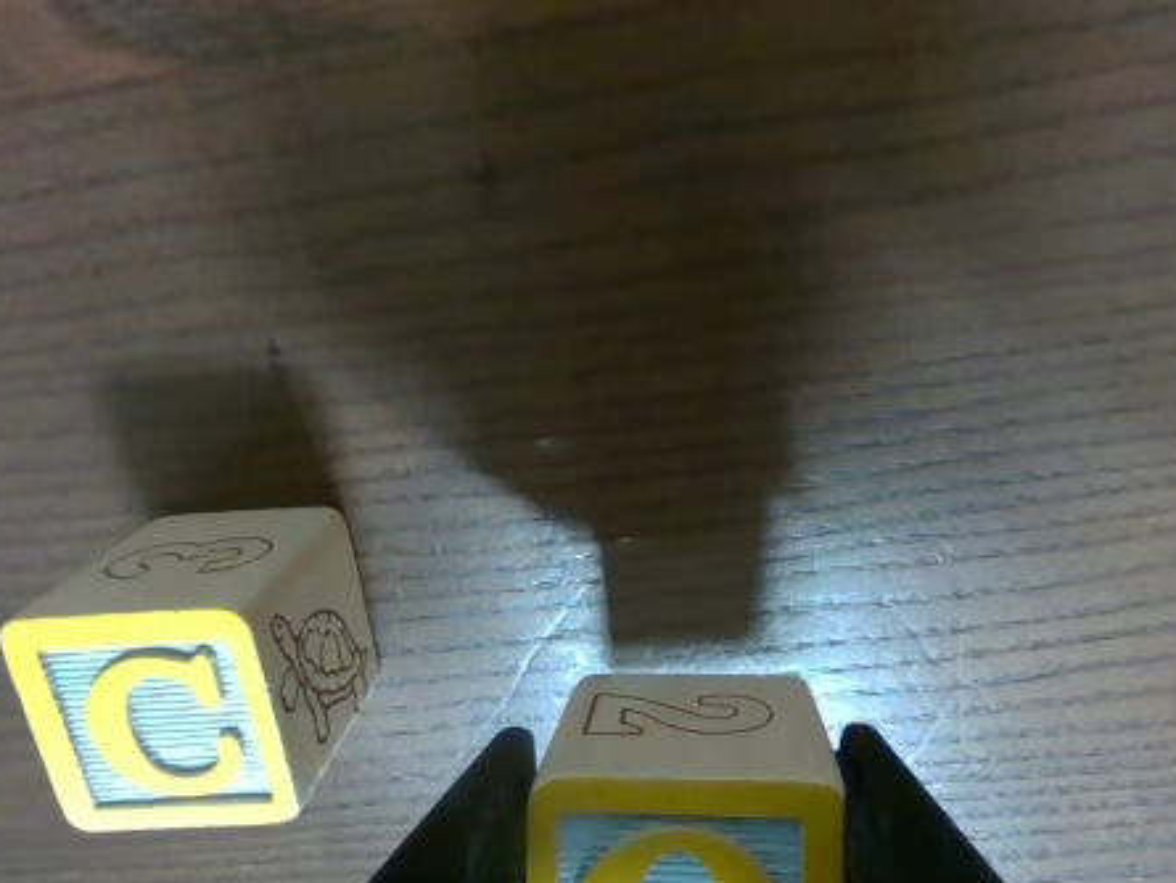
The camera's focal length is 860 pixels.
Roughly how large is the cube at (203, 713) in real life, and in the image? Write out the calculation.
Actual span ≈ 4.2 cm
Edge pixels: (159, 519), (229, 823)
Apparent span = sqrt((229 - 159)^2 + (823 - 519)^2) = 312 px
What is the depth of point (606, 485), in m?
0.120
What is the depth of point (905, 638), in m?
0.128
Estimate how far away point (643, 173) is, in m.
0.106
